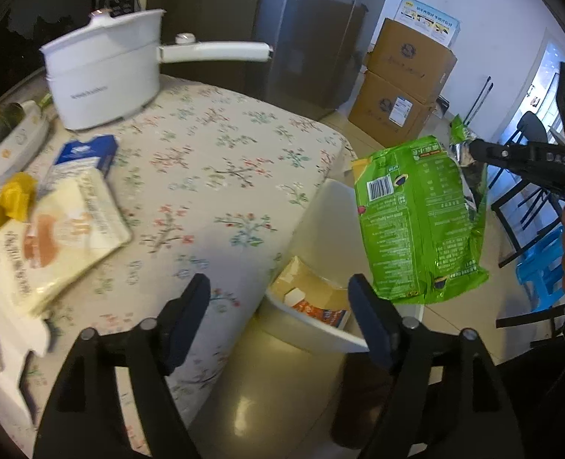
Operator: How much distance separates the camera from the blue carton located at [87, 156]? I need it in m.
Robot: 0.193 meters
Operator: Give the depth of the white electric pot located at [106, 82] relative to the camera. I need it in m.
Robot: 0.203 meters
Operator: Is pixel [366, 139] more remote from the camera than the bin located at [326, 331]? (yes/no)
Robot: yes
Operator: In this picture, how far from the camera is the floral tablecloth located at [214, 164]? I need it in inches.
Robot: 10.1 inches
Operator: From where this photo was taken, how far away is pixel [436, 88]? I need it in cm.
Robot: 68.7 centimeters
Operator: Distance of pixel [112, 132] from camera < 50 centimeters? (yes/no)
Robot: yes
